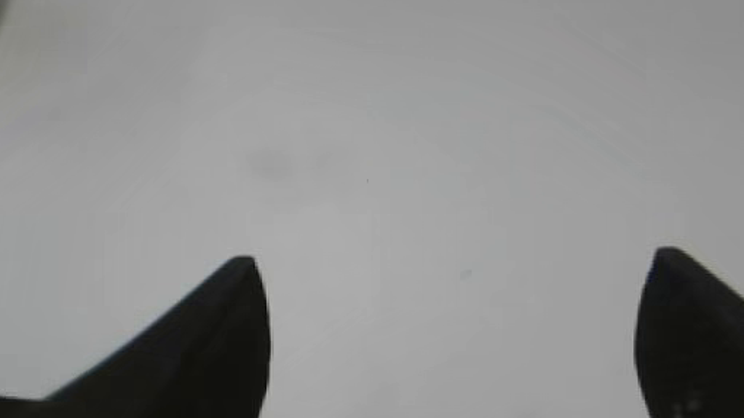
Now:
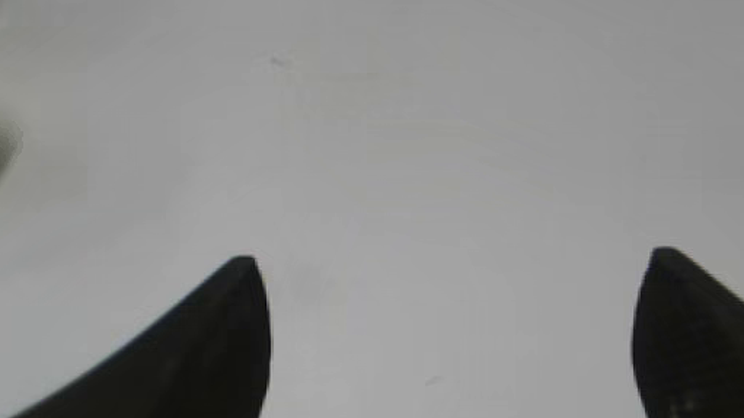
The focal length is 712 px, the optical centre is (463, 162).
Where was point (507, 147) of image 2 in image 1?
[553, 11]
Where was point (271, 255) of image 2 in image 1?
[288, 126]
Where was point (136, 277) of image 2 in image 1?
[144, 143]
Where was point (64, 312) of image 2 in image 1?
[71, 178]
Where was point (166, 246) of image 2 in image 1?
[175, 110]
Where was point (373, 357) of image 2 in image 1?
[397, 243]
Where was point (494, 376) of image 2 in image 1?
[525, 269]
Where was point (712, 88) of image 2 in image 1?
out of view
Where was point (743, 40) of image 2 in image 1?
out of view
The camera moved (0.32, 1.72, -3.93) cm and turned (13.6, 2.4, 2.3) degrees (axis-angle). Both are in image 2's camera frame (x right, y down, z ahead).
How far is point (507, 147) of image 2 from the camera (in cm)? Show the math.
Same point in image 1: (553, 11)
Lens distortion: small
With the camera's turn undone = (553, 11) rotated by (-13.6, -2.4, -2.3) degrees = (518, 180)
Shift in y = 180 − 147 = 33 px
Pixels from centre = 180 − 162 = 18 px
Depth = (focal length × move down − pixels from centre × move ahead) ÷ shift = (712 × 1.72 − 18 × (-3.93)) ÷ 33 = (1224.64 − (-70.74)) ÷ 33 = 1295.38 ÷ 33 = 39.3 cm
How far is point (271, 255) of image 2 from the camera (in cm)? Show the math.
Same point in image 1: (288, 126)
Lens distortion: small
With the camera's turn undone = (288, 126) rotated by (-13.6, -2.4, -2.3) degrees = (255, 305)
Shift in y = 305 − 255 = 50 px
Pixels from centre = 305 − 162 = 143 px
Depth = (focal length × move down − pixels from centre × move ahead) ÷ shift = (712 × 1.72 − 143 × (-3.93)) ÷ 50 = (1224.64 − (-561.99)) ÷ 50 = 1786.63 ÷ 50 = 35.7 cm
